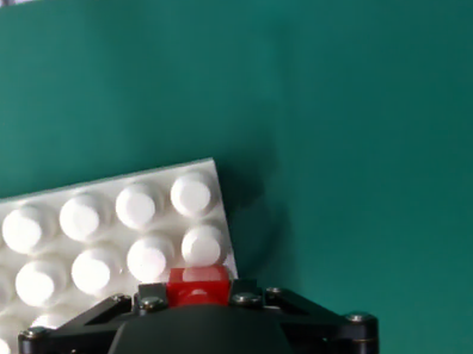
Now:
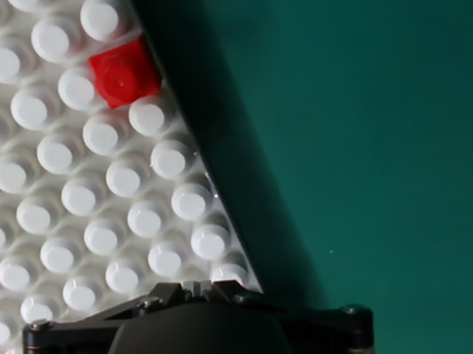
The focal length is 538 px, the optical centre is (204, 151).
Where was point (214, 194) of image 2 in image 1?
out of view
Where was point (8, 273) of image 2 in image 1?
out of view
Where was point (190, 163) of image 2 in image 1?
out of view
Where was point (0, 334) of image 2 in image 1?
out of view
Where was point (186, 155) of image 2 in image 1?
out of view
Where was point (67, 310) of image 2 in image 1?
out of view
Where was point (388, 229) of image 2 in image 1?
out of view
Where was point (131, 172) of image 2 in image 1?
out of view
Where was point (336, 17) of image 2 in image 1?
[403, 300]
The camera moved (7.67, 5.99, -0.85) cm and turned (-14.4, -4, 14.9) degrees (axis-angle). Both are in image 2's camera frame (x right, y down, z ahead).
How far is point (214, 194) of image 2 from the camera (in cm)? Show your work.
In image 1: out of view, so can't triangulate
Depth by eye ≈ 37.7 cm
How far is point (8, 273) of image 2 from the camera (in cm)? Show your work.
In image 1: out of view, so can't triangulate
Depth by eye ≈ 37.2 cm
